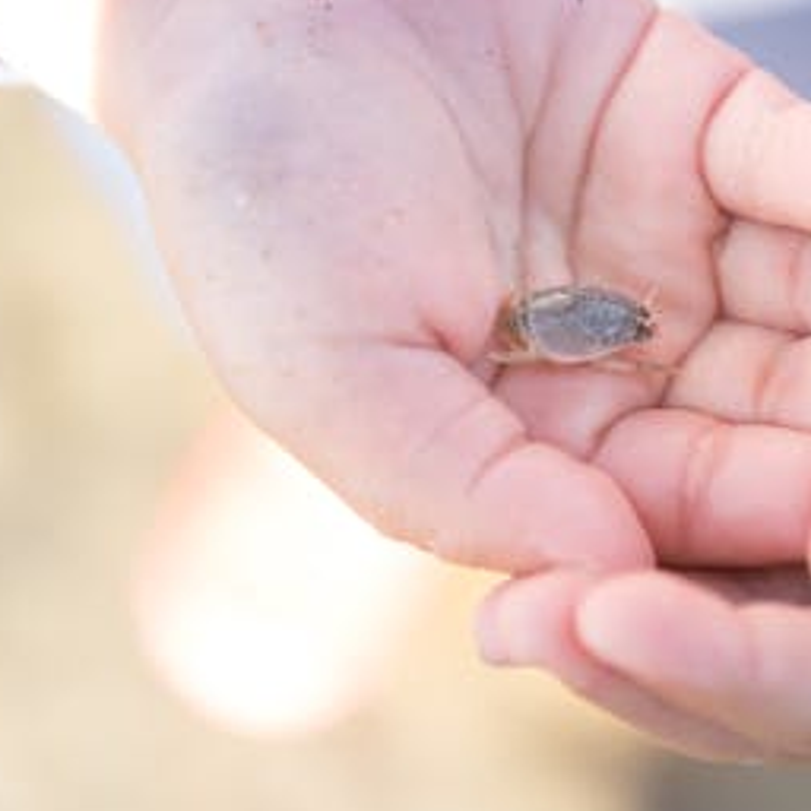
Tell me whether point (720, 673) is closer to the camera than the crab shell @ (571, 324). Yep
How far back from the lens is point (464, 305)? Approx. 28.6cm
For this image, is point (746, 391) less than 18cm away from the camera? Nope
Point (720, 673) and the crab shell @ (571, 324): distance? Approx. 5.8cm
